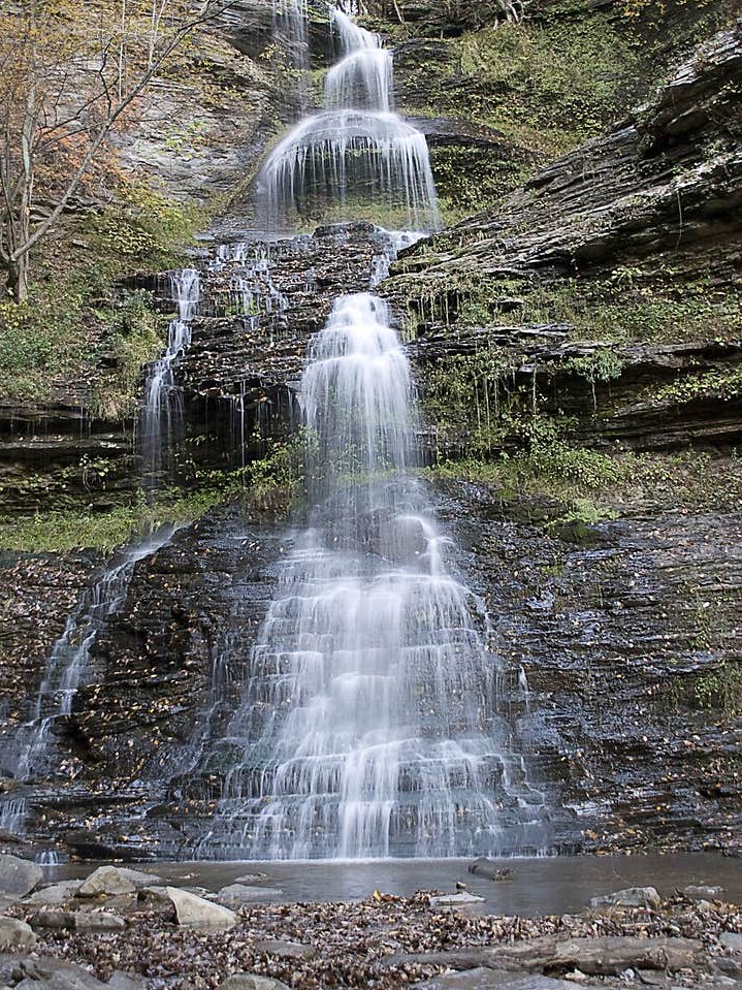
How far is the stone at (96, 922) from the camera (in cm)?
442.2
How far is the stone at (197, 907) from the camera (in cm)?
456.2
